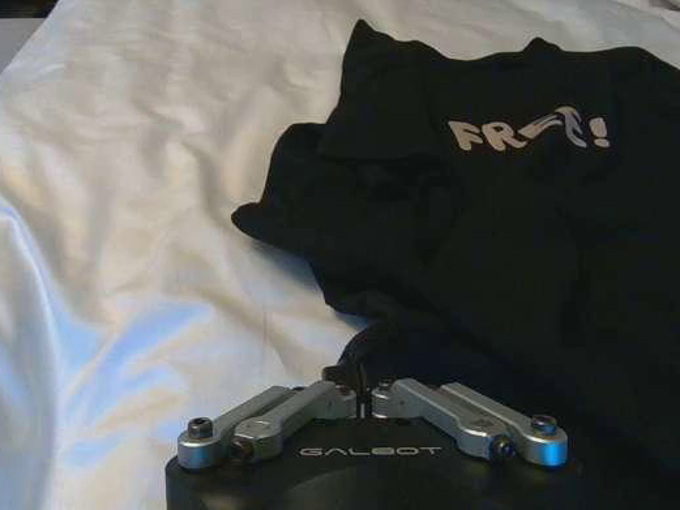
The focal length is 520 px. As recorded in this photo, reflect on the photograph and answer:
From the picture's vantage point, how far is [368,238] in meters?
0.311

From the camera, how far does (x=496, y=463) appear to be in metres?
0.127

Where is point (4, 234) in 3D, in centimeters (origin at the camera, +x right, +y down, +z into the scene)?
(-22.0, -1.4, 33.0)

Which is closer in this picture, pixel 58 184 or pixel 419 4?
pixel 58 184

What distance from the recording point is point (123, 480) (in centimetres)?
22.9

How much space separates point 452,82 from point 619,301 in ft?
1.109

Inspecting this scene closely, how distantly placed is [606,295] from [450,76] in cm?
34.5

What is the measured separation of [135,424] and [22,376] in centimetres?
7.7

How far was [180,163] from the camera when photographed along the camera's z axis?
41.2 cm

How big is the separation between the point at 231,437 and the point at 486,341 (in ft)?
0.528

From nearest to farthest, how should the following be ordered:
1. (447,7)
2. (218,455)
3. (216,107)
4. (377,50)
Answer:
(218,455)
(216,107)
(377,50)
(447,7)

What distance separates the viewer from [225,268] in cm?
31.3

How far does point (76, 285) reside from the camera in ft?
1.034

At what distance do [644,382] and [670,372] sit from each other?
21mm

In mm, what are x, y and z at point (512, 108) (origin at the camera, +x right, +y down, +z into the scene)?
(176, -150, 532)

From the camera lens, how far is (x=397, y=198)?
0.373 m

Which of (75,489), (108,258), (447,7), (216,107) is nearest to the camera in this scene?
(75,489)

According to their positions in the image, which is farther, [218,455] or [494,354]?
[494,354]

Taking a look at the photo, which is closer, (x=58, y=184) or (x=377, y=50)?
(x=58, y=184)

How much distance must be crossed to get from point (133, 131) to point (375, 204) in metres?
0.233

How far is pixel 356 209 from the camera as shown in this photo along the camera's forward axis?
1.166 ft

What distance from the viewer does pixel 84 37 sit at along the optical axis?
666 millimetres

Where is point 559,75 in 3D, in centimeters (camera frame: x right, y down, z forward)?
(25.4, -20.9, 60.1)
